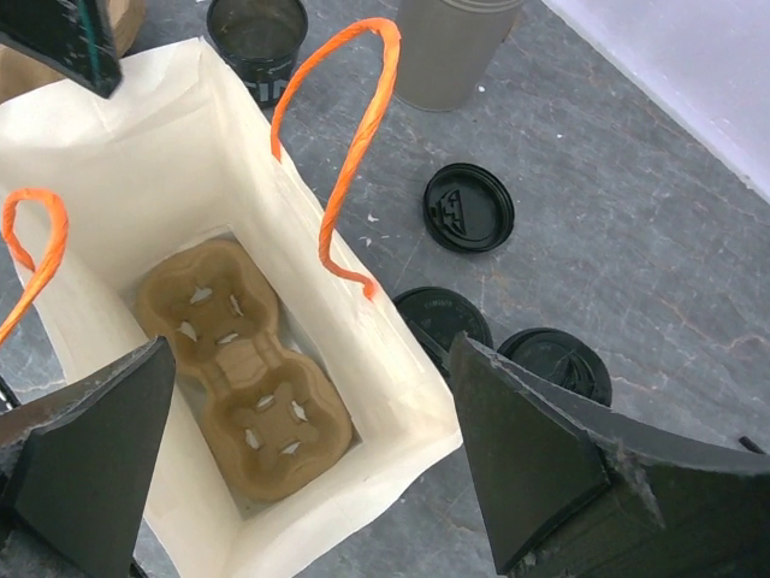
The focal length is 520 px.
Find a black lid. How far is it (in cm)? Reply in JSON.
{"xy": [469, 208], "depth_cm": 51.3}
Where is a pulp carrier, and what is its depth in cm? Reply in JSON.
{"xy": [246, 363], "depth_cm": 41.8}
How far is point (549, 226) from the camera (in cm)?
52.7
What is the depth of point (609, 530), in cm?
6.9
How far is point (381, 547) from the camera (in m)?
0.431
